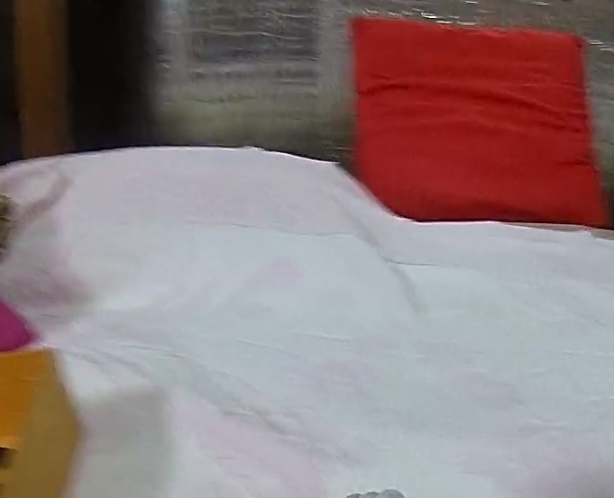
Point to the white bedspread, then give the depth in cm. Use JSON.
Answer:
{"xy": [490, 355], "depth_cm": 38.9}

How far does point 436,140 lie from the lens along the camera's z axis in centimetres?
81.4

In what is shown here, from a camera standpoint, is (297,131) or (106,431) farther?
(297,131)

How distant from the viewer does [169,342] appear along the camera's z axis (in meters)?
0.424

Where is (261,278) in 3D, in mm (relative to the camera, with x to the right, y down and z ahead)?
(-43, 27, 520)

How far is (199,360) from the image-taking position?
0.396 metres

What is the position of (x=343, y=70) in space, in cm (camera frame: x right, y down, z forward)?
(5.6, -33.0, 97.9)

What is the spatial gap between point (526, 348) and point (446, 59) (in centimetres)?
62.8

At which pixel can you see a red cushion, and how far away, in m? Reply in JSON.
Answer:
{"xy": [472, 118], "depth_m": 0.827}

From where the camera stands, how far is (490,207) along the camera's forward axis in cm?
77.5

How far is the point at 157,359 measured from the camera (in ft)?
1.283

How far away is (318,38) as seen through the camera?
3.141ft

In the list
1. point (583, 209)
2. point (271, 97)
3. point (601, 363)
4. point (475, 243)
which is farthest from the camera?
point (271, 97)

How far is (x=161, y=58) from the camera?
98.2cm

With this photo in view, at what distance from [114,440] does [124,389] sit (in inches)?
1.95

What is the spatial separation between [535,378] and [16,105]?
2.769 feet

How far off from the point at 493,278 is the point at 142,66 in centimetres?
78.4

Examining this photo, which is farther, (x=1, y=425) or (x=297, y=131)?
(x=297, y=131)

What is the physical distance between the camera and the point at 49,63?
764mm
